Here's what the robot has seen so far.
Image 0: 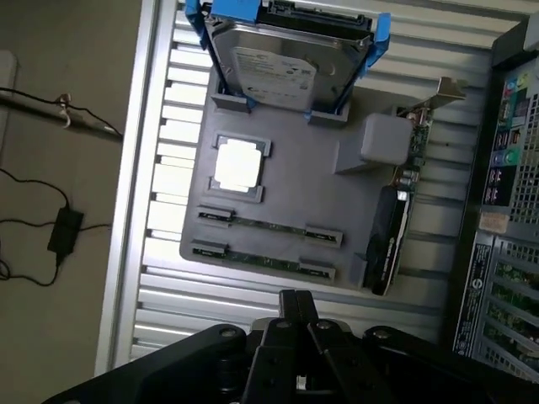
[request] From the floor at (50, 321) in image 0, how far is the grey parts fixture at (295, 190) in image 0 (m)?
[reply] 1.322 m
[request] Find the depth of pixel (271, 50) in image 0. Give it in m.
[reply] 0.212 m
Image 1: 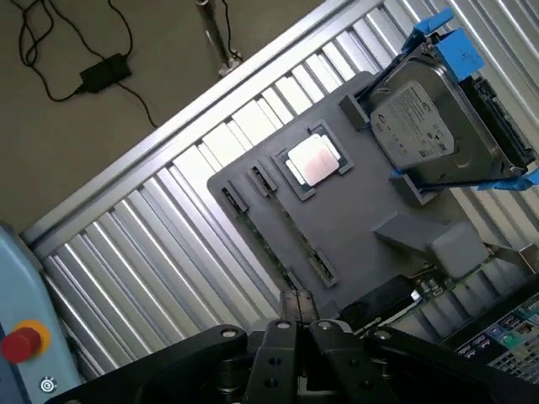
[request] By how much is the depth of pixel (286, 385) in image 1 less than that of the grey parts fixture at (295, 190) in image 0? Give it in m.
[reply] 0.265 m
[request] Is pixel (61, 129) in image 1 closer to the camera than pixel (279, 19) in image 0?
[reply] Nope
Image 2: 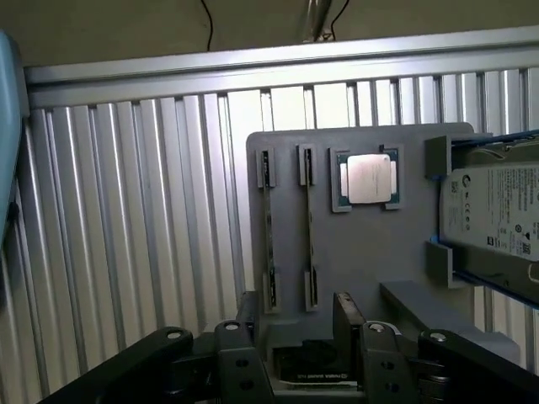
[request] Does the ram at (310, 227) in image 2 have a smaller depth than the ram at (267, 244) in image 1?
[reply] Yep
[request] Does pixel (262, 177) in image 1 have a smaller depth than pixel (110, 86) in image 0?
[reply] Yep
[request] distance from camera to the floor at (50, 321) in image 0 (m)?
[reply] 1.241 m
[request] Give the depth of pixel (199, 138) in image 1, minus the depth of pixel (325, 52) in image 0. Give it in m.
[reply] 0.156 m
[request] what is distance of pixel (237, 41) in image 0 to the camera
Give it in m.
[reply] 0.206 m
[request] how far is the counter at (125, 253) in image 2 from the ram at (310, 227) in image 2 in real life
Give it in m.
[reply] 0.176 m
